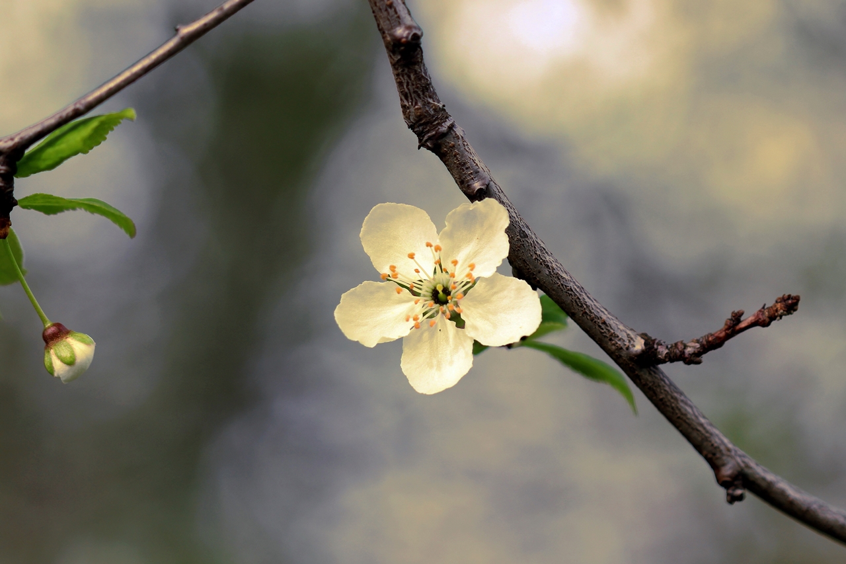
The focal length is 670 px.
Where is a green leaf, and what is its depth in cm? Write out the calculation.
Position in the image: (71, 141)
Edges: (15, 174), (133, 109)
Size in pixels = √((133 - 15)² + (174 - 109)²) = 135 px
Physical size ≈ 1.4 cm
Distance from the camera = focal length × physical size / size in pixels = 670 × 1.4 / 135 = 6.9 cm
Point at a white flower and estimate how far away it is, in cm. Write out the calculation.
Position in the image: (438, 290)
Edges: (338, 304), (525, 282)
Size in pixels = √((525 - 338)² + (304 - 282)²) = 188 px
Physical size ≈ 2.3 cm
Distance from the camera = focal length × physical size / size in pixels = 670 × 2.3 / 188 = 8.2 cm
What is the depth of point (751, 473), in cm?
6.9
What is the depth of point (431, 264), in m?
0.088
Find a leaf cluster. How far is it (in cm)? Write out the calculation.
Position in the image: (566, 355)
Edges: (473, 341), (634, 395)
Size in pixels = √((634 - 473)² + (395 - 341)²) = 170 px
Physical size ≈ 2.3 cm
Distance from the camera = focal length × physical size / size in pixels = 670 × 2.3 / 170 = 9.1 cm
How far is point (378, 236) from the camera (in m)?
0.085
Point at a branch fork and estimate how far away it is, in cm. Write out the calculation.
Position in the image: (716, 338)
Edges: (638, 362), (797, 304)
Size in pixels = √((797 - 638)² + (362 - 304)²) = 169 px
Physical size ≈ 1.8 cm
Distance from the camera = focal length × physical size / size in pixels = 670 × 1.8 / 169 = 7.1 cm
